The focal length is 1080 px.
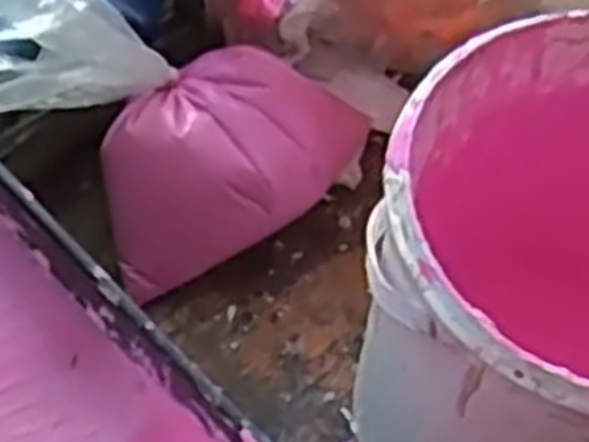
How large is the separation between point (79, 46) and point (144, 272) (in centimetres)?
11.9

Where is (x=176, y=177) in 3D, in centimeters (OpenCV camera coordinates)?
(-6.1, -2.2, 56.3)

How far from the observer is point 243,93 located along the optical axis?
57.9 cm

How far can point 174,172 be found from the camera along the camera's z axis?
562 millimetres

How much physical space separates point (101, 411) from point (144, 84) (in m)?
0.181

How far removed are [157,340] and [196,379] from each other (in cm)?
2.6

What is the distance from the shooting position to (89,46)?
0.553 meters

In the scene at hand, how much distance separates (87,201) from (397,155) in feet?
0.890

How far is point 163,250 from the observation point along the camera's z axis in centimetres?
57.1

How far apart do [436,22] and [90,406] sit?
0.293 metres

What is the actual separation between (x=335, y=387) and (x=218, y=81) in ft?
0.571

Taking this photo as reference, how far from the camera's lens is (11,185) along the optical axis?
50.5 cm

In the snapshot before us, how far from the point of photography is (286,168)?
0.567m

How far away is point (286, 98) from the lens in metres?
0.594

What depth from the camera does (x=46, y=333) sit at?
0.504 meters

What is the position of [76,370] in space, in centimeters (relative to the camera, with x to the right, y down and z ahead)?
(-10.2, 7.0, 50.0)

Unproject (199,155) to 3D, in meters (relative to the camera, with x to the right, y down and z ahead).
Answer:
(-0.049, -0.033, 0.559)

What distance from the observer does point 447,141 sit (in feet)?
1.538
